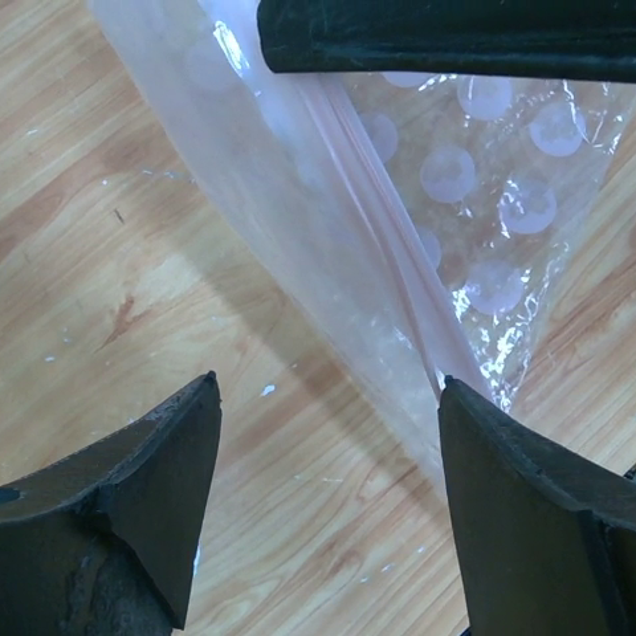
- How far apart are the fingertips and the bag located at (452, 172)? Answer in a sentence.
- The bag located at (452, 172) lies roughly 15.8 cm from the fingertips.
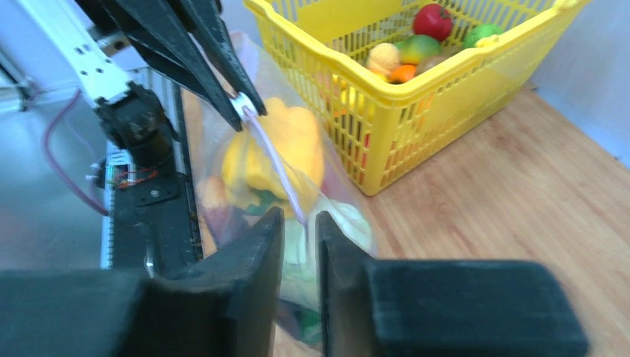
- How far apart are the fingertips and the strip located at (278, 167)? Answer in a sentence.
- The strip located at (278, 167) lies roughly 3.2 cm from the fingertips.
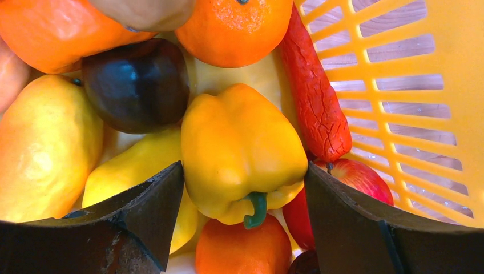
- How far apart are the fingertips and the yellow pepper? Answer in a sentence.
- The yellow pepper lies roughly 3.1 cm from the fingertips.
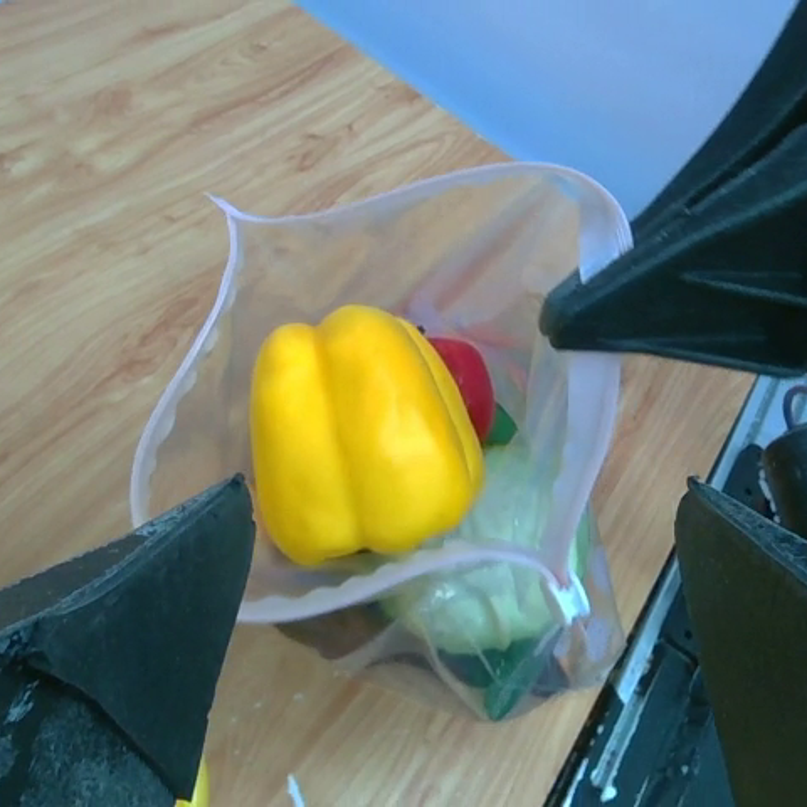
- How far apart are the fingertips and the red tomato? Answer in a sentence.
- The red tomato lies roughly 8.7 cm from the fingertips.
